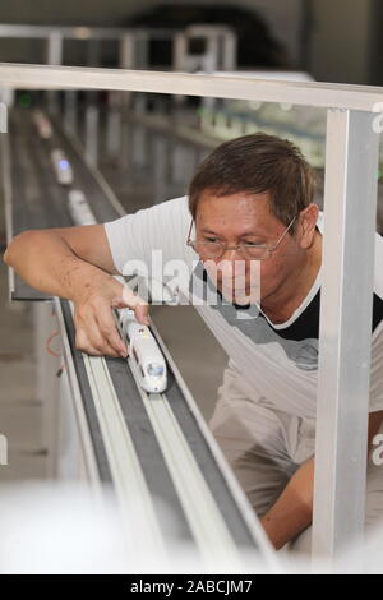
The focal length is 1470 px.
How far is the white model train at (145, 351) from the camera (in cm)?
179.4
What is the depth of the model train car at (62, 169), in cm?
421.8
